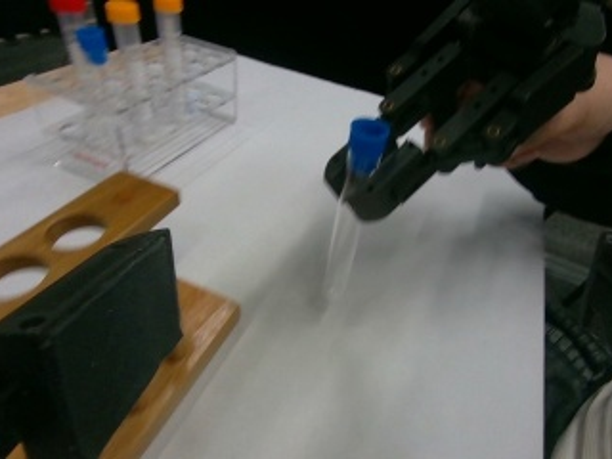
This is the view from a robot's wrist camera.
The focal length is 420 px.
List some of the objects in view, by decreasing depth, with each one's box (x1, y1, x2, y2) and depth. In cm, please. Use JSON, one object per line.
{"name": "clear plastic tube rack", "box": [25, 34, 237, 180], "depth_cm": 36.8}
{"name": "test tube with orange cap", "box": [153, 0, 186, 120], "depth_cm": 36.0}
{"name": "test tube with orange cap", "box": [105, 0, 151, 124], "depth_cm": 31.7}

